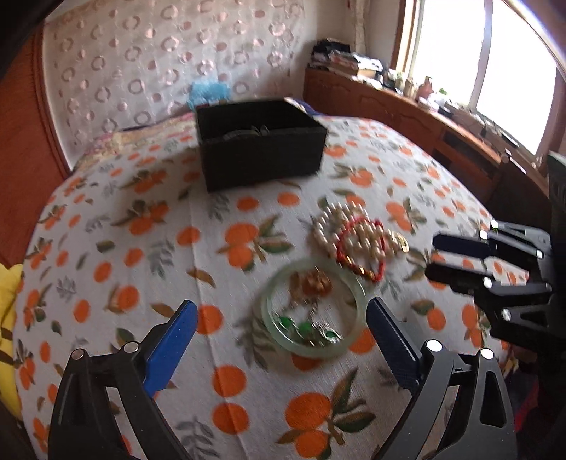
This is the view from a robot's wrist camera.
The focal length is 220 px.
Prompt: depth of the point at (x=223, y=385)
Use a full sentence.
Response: The camera is separated from the point at (x=223, y=385) by 0.10 m.

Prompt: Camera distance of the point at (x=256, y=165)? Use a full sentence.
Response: From the lens, the point at (x=256, y=165) is about 0.20 m away.

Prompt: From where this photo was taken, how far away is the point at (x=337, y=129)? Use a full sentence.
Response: From the look of it, the point at (x=337, y=129) is 0.34 m from the camera.

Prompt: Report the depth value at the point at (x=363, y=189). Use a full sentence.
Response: The distance from the camera to the point at (x=363, y=189) is 0.23 m.

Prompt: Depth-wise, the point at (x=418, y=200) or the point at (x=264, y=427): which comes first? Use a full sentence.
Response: When the point at (x=418, y=200) and the point at (x=264, y=427) are compared by distance to the camera, the closer is the point at (x=264, y=427).

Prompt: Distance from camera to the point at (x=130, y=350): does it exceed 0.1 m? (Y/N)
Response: N.

